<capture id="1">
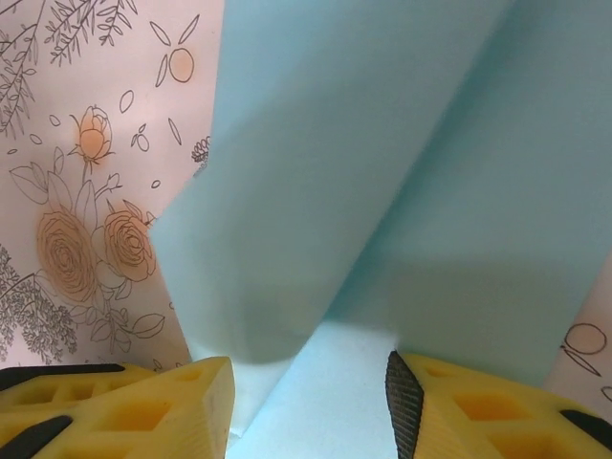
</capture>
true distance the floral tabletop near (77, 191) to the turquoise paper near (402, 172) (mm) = 121
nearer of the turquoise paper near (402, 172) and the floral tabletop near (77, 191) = turquoise paper
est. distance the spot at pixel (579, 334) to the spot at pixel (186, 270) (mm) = 106
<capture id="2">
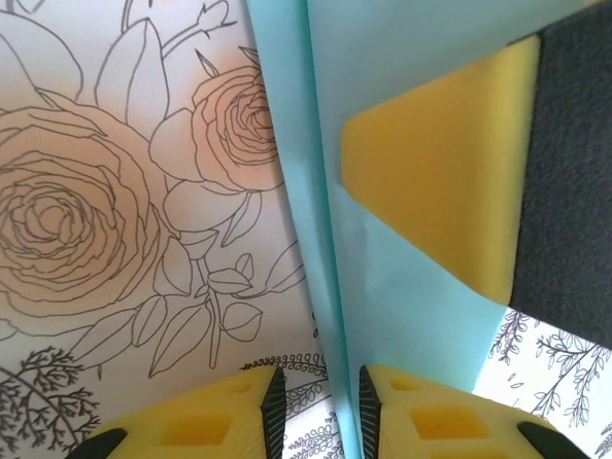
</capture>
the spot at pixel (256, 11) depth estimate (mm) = 83
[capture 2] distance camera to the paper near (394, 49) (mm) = 95
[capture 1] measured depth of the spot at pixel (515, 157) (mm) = 74
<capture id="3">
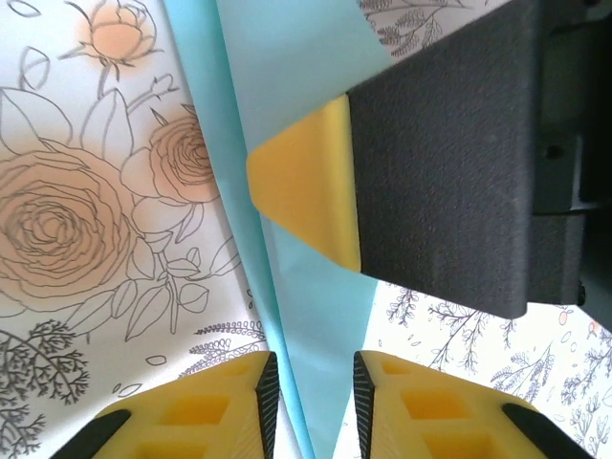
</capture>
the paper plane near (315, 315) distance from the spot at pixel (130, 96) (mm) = 90
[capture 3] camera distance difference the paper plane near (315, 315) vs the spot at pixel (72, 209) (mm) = 32
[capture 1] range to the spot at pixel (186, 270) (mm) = 121
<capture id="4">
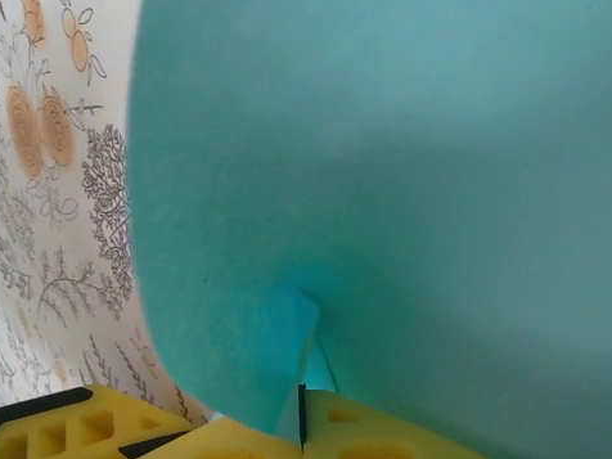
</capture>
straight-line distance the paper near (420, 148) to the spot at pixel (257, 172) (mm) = 28
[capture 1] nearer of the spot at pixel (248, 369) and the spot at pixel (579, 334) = spot at pixel (579, 334)
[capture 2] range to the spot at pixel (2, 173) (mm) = 70
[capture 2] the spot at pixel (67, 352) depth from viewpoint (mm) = 77
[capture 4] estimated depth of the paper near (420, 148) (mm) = 73
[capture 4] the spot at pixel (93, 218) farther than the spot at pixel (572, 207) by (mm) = 117
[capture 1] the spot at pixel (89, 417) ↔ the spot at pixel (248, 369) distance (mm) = 60
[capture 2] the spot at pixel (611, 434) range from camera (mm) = 154
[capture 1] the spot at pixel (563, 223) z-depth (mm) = 73
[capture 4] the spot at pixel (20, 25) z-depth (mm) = 185
